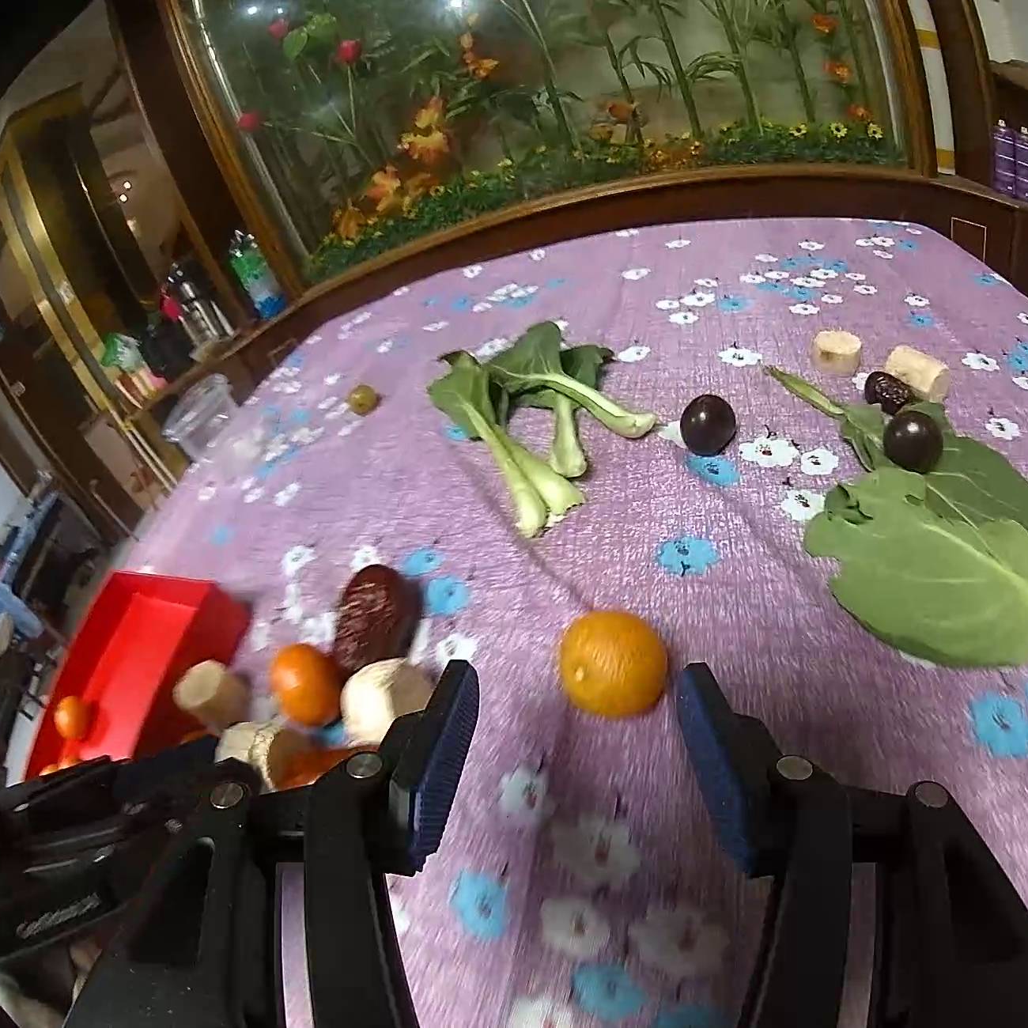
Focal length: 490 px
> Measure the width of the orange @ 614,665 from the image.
3.1 cm
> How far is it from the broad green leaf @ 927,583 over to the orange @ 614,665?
11.4 cm
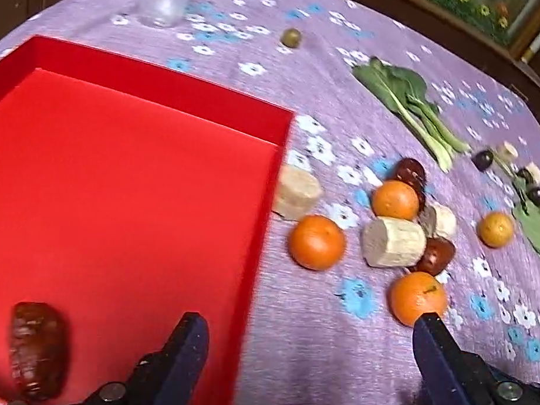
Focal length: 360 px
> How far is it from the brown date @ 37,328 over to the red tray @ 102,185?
10.4 cm
